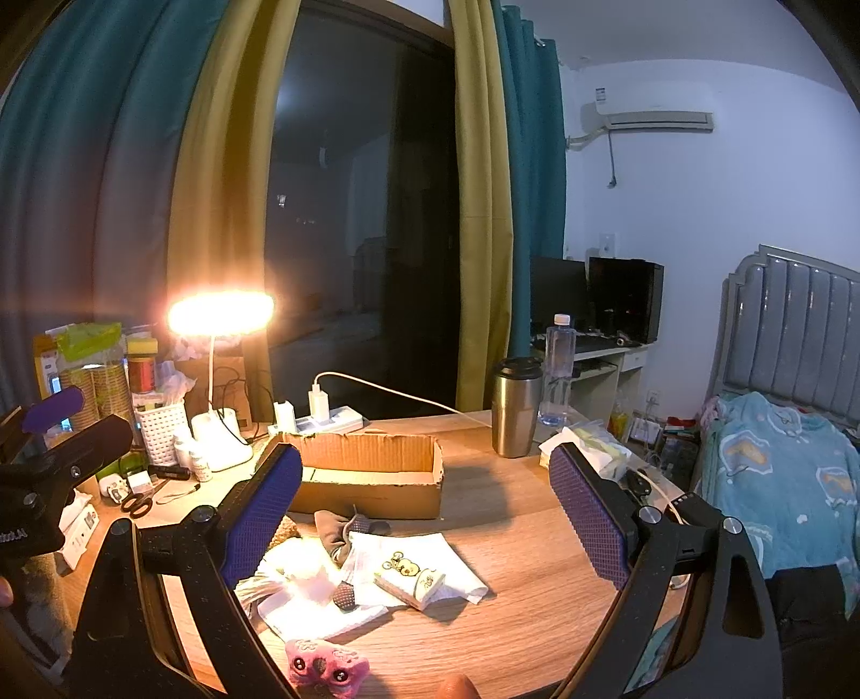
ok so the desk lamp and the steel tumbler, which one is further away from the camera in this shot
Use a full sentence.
Checking the desk lamp against the steel tumbler, the farther from the camera turns out to be the steel tumbler.

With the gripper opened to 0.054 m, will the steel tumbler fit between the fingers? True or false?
False

